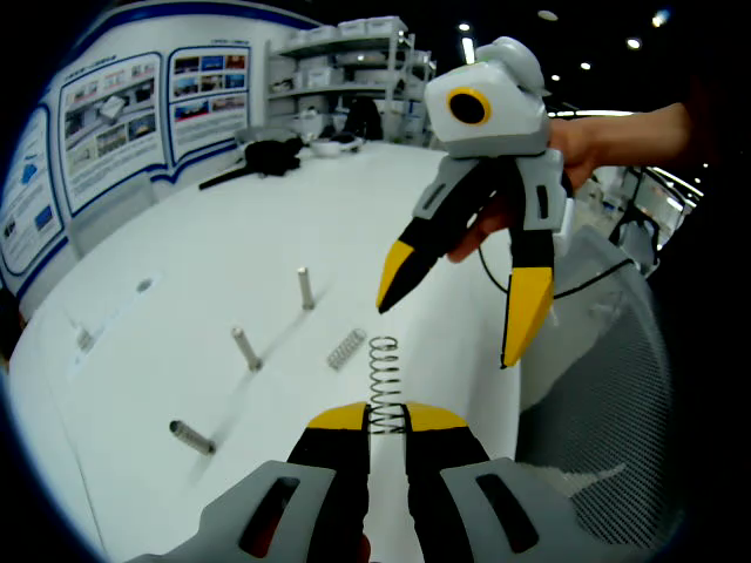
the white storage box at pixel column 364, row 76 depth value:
284.1 centimeters
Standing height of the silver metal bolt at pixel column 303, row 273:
5.3 centimeters
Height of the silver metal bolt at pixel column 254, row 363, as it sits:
5.8 centimeters
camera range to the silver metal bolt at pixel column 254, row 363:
22.1 centimeters
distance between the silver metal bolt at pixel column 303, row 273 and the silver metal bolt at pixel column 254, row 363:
11.1 centimeters
